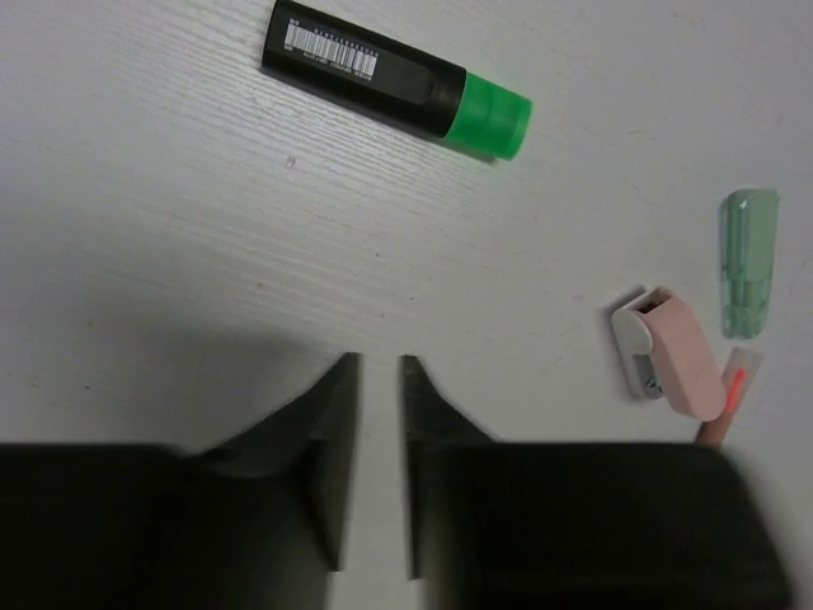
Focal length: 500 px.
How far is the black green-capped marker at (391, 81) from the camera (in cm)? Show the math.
Physical size ≈ 10.4 cm
Opposite edges: (267, 31), (525, 136)
Size in pixels = √((525 − 267)² + (136 − 31)²) = 279 px
Depth = focal length × physical size ÷ size in pixels = 500 × 10.4 ÷ 279 = 18.6 cm
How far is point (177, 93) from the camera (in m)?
0.174
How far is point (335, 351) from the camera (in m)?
0.216
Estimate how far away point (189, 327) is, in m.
0.194
